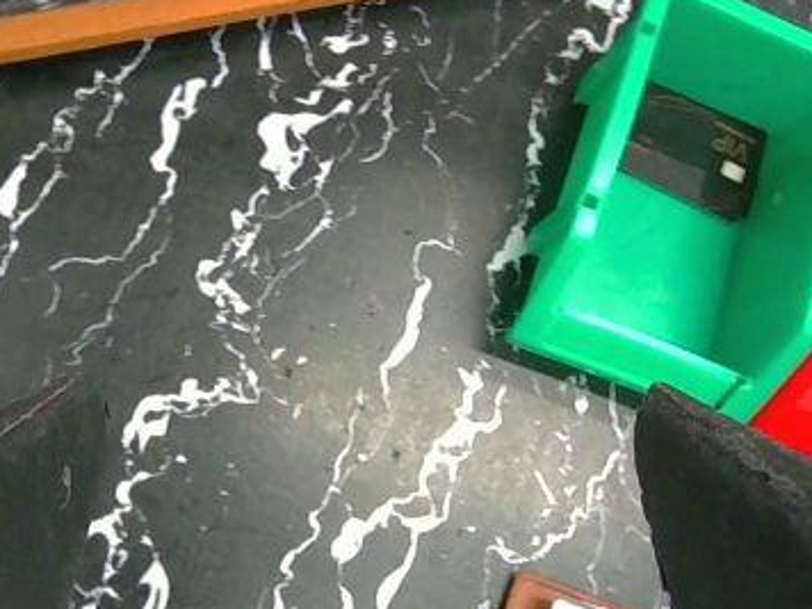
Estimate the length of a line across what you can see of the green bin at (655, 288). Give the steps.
True span ~ 18.2 cm
Opposite edges: (643, 389), (766, 14)
Apparent span = sqrt((766 - 643)**2 + (389 - 14)**2) = 395 px
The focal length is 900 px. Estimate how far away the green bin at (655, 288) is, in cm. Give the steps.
Distance = focal length * true span / apparent span = 900 * 18.2 / 395 = 41.5 cm
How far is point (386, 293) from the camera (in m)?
0.436
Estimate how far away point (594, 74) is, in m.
0.443
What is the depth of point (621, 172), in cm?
46.1
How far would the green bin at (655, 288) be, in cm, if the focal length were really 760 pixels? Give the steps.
Distance = focal length * true span / apparent span = 760 * 18.2 / 395 = 35.0 cm
